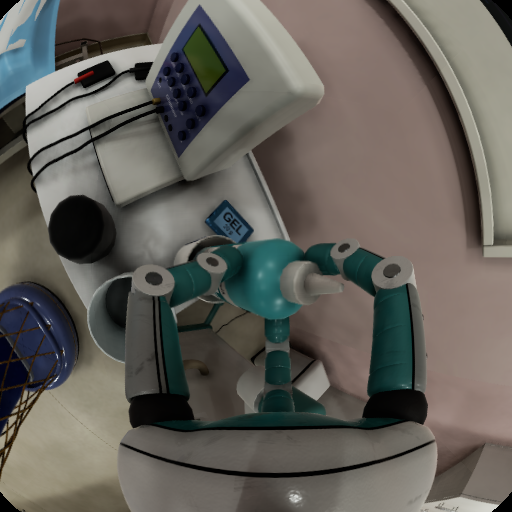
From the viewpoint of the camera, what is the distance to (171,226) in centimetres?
27.4

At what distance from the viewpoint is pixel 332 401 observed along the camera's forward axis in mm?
1157

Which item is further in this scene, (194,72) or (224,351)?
(224,351)

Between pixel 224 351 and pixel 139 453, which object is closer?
pixel 139 453

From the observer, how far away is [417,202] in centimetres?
24.9

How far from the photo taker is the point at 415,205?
0.254 metres

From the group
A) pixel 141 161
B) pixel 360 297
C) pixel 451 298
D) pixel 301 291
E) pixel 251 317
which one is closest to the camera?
pixel 301 291

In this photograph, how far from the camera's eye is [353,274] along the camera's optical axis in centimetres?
8.7

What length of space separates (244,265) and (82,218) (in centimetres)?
15.3

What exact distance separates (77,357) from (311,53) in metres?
1.476

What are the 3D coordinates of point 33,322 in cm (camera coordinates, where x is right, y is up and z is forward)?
(-101.8, -30.4, 53.2)

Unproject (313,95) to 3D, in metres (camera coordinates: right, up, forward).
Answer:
(0.042, 0.116, 0.117)

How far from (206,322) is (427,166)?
43.89 inches

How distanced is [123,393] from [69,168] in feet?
4.321

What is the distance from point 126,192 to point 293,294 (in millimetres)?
229

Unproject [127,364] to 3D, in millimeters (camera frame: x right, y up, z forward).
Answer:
(-38, -32, 48)

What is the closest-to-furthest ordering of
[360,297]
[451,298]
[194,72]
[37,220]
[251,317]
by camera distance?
[194,72] < [451,298] < [360,297] < [37,220] < [251,317]

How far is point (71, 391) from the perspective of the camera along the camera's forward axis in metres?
0.716

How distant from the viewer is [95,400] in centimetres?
79.6

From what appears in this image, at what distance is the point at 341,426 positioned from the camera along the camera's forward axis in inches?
0.96

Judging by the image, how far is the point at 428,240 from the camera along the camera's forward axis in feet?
0.848

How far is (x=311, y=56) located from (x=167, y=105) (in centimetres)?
25.7
